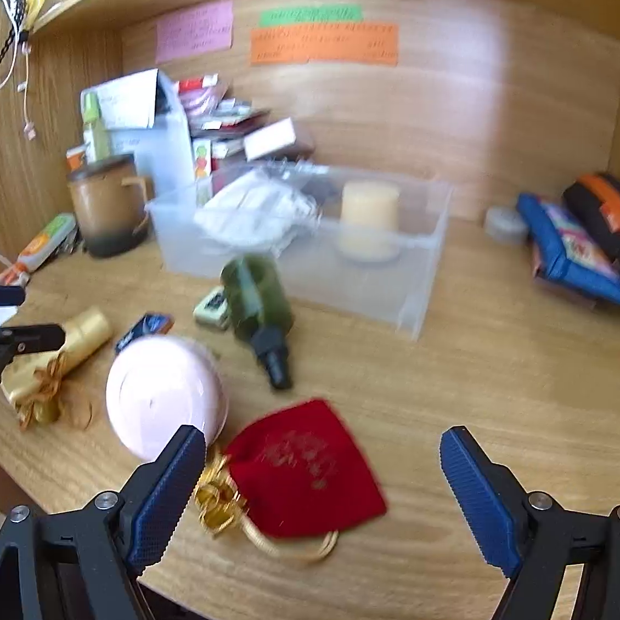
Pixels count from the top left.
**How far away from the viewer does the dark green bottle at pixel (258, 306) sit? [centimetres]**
Roughly 21 centimetres

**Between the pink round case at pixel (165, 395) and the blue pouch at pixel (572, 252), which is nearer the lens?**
The pink round case

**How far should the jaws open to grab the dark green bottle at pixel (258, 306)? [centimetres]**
Roughly 4 centimetres

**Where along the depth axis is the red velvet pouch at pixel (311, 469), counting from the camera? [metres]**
Roughly 0.15 metres

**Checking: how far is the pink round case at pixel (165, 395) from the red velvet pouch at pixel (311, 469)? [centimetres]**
Roughly 7 centimetres

